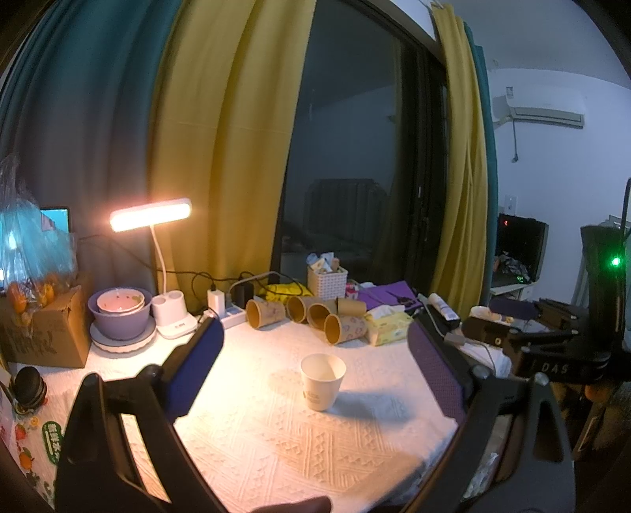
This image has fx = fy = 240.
Q1. Measure how much further back the spot at pixel (438, 262) is relative to the spot at pixel (153, 289).
A1. Approximately 66.2 cm.

Q2. Say the depth of the spot at pixel (394, 76).
A2. Approximately 114.3 cm.

Q3. Could you work out the distance between the spot at pixel (421, 272) and the spot at pixel (401, 229)?
A3. Approximately 26.7 cm.

